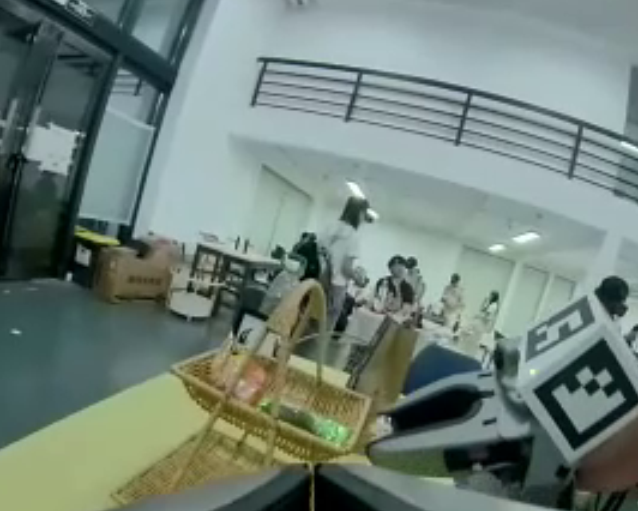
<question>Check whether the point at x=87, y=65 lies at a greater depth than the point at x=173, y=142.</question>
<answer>no</answer>
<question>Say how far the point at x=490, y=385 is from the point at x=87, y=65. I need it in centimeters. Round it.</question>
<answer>419 centimetres</answer>
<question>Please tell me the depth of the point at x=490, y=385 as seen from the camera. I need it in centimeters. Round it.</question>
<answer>26 centimetres</answer>
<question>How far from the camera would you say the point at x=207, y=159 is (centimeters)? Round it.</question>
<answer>486 centimetres</answer>
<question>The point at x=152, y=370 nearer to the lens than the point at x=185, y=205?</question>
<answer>yes</answer>
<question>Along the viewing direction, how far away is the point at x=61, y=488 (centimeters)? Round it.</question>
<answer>34 centimetres</answer>
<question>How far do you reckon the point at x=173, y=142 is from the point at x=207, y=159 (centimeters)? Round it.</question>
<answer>73 centimetres</answer>
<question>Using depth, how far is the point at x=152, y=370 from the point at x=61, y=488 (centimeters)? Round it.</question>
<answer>214 centimetres</answer>
